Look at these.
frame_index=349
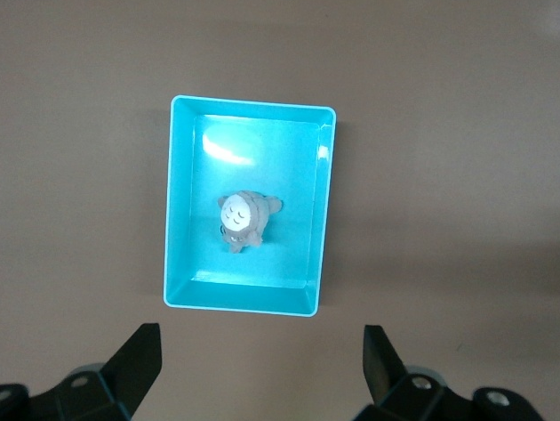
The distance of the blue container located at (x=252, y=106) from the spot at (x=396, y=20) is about 11.8 inches.
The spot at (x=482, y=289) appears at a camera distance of 25.3 inches.
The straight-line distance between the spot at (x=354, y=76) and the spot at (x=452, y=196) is 10.9 inches.
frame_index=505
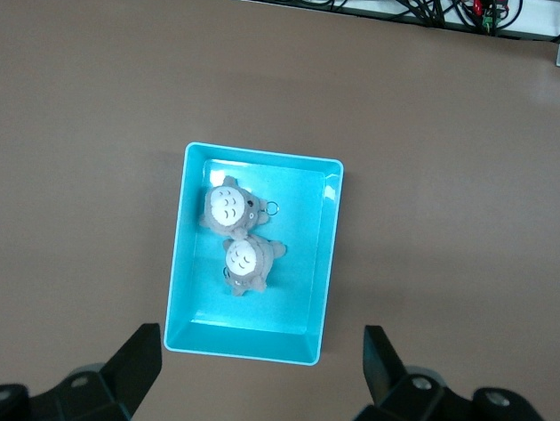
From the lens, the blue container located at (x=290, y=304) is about 24.9 inches away.
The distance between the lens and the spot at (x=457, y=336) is 25.2 inches.
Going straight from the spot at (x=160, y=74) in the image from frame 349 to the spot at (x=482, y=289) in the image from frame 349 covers 27.8 inches.
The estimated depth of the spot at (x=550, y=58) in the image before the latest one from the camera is 23.4 inches.
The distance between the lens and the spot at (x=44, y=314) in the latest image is 24.5 inches.
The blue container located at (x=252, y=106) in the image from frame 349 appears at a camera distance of 20.6 inches.
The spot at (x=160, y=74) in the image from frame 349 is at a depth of 23.5 inches.
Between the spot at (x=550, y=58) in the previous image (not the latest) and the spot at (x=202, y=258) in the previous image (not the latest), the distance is 27.9 inches.
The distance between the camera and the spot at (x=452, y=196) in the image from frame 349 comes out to 24.5 inches.
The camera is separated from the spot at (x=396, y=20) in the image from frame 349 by 23.1 inches.
